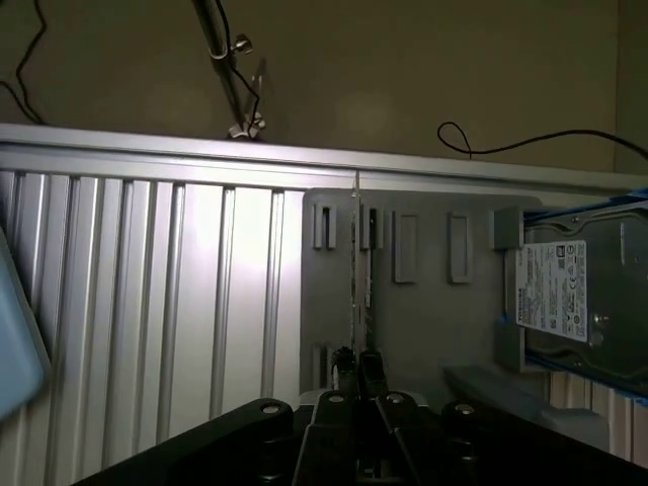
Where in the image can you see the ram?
[354,272]

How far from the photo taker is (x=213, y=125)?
3.839 ft

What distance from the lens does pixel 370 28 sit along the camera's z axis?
1.230 meters

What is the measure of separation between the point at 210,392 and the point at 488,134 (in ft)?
3.968

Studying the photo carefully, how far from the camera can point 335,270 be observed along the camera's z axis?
316 mm

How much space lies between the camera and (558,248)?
0.851 feet

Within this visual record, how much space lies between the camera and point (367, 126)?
3.942 ft

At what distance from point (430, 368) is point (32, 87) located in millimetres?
1332

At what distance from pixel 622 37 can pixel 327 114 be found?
3.339 feet

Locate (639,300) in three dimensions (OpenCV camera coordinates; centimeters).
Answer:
(16.0, 2.7, 20.0)

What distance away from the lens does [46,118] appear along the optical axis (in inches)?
43.98

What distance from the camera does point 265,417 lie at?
9.6cm

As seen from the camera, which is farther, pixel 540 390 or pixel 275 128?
pixel 275 128

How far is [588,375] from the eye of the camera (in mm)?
236

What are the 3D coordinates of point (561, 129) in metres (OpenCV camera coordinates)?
(0.769, -0.383, 1.274)

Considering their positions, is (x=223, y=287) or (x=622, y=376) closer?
(x=622, y=376)

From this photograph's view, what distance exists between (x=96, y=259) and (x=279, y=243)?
142mm

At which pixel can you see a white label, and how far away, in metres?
[572,289], 0.245 metres

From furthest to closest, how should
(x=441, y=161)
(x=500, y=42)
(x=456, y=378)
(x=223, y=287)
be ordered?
(x=500, y=42), (x=441, y=161), (x=223, y=287), (x=456, y=378)
